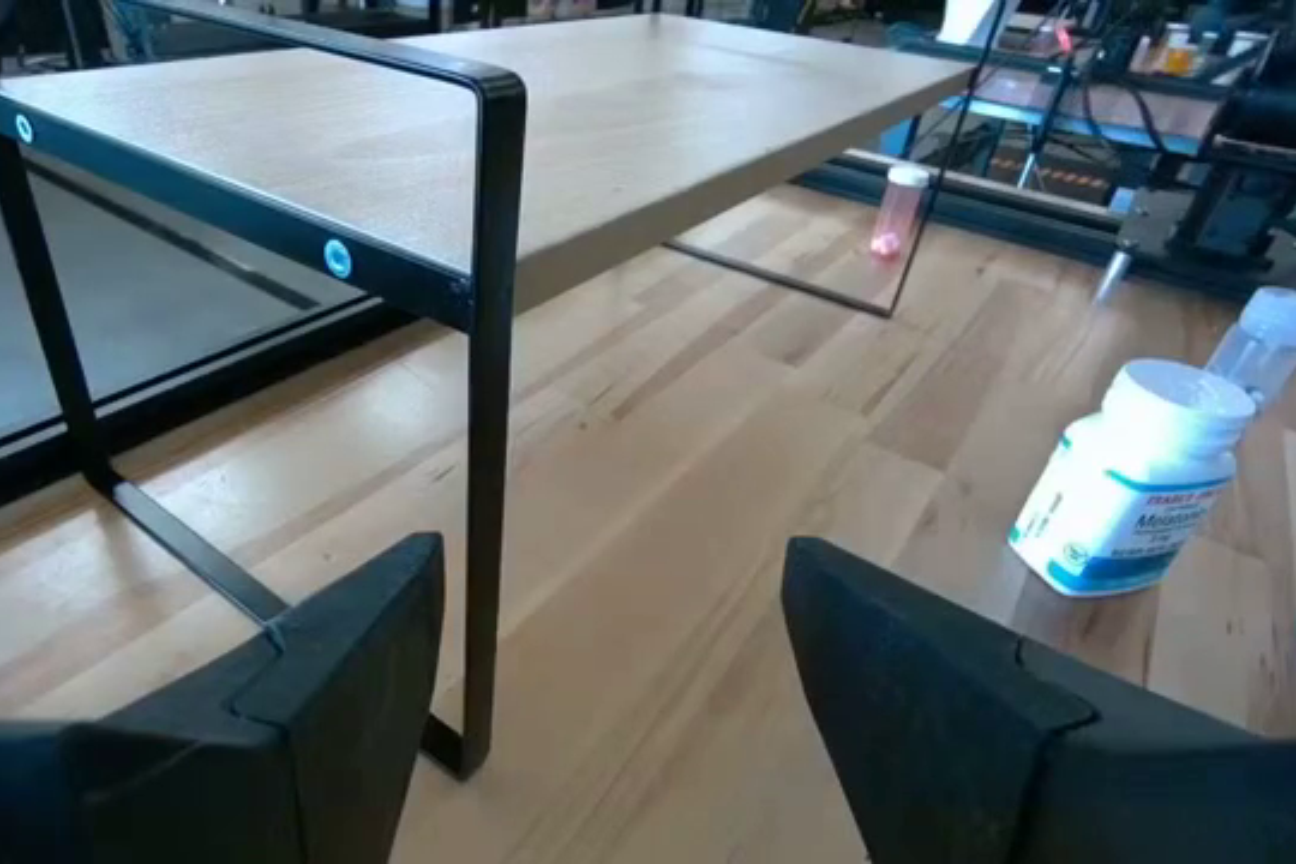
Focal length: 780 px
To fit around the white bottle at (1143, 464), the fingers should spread fifty-three millimetres.
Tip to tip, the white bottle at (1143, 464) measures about eighty-nine millimetres.
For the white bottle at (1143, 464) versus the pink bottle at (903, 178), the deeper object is the pink bottle.
